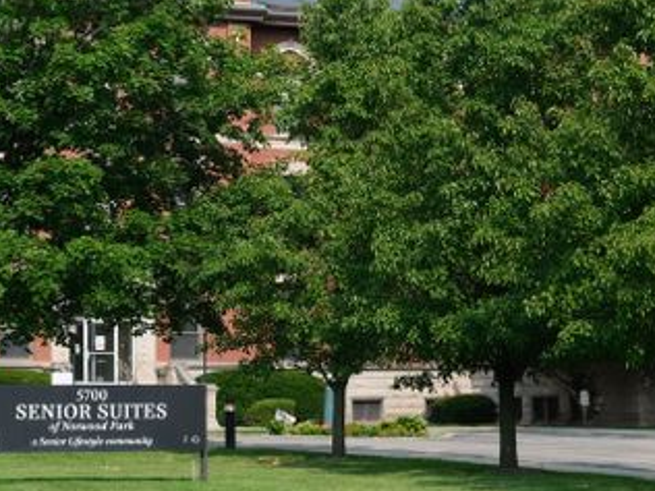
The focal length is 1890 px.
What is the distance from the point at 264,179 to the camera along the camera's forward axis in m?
38.6

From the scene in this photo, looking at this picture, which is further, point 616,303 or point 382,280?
point 382,280

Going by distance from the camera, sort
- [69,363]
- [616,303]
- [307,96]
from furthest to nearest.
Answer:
[69,363] → [307,96] → [616,303]

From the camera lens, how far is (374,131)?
35.2m

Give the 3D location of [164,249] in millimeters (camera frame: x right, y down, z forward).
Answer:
(-3452, 88, 39925)

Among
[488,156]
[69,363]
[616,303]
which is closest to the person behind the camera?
[616,303]

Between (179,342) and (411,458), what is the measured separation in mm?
26223

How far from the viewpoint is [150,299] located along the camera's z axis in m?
41.3

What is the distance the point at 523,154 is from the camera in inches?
1126

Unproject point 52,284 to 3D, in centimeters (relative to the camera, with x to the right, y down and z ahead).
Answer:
(-552, 79, 3775)

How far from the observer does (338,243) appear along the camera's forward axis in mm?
33611

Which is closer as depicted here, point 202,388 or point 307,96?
point 202,388

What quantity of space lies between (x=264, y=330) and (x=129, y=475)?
7.18 meters

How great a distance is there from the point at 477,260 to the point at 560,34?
3.94m

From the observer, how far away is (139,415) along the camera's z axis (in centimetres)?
2793

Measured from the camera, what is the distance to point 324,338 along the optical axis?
34258 millimetres

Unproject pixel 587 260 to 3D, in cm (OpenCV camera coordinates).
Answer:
(347, 19, 2539)

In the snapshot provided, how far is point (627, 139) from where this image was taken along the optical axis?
26252 millimetres

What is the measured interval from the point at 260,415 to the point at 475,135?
87.6ft

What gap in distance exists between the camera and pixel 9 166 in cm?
4039

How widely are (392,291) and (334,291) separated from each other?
2.91m

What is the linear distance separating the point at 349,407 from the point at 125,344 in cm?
847
